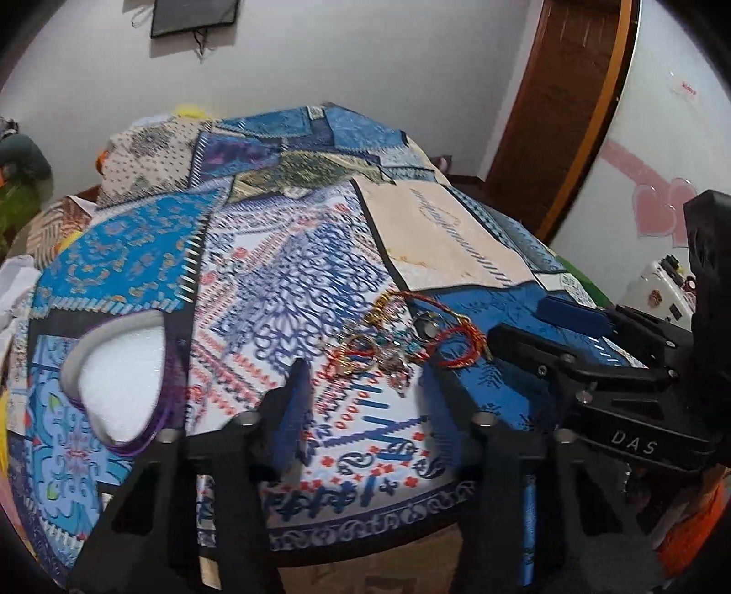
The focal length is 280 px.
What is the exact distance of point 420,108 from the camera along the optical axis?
1450 mm

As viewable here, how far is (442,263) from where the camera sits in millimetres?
221

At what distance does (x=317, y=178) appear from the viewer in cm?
40.1

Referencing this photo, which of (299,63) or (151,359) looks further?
(299,63)

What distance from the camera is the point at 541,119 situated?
1.321 meters

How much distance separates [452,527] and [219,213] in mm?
323

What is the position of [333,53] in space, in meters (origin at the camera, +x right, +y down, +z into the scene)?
(-0.163, -1.202, 1.010)

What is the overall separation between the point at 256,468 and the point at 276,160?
46.7 centimetres

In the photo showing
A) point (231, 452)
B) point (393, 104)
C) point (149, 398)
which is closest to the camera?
point (231, 452)

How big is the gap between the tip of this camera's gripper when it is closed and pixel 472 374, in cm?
5.8

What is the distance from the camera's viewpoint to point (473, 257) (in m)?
0.255

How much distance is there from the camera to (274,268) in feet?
0.644

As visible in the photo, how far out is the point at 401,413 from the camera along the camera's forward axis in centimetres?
12.1

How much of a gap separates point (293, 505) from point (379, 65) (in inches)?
66.52

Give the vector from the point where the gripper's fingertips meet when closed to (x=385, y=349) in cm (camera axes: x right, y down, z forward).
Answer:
(1.1, -0.4, 2.2)

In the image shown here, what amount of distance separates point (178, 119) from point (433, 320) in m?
0.743

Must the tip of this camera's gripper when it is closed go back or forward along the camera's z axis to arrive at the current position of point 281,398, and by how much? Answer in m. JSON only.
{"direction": "back", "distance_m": 0.040}

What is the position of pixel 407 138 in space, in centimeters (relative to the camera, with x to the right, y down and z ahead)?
(11.2, -42.6, 68.0)

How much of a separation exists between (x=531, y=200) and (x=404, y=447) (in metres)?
1.940

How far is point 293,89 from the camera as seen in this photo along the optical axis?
1091 mm

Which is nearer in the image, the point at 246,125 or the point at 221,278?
the point at 221,278

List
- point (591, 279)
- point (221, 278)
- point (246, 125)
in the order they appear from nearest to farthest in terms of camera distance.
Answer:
point (221, 278), point (246, 125), point (591, 279)

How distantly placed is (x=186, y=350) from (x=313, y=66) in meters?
1.460

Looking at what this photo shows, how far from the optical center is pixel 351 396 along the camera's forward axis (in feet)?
0.423

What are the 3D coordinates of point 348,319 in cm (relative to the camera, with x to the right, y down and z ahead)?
(-1.0, 1.4, 16.5)

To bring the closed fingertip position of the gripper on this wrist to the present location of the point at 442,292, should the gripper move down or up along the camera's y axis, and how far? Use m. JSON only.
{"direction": "up", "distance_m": 0.036}
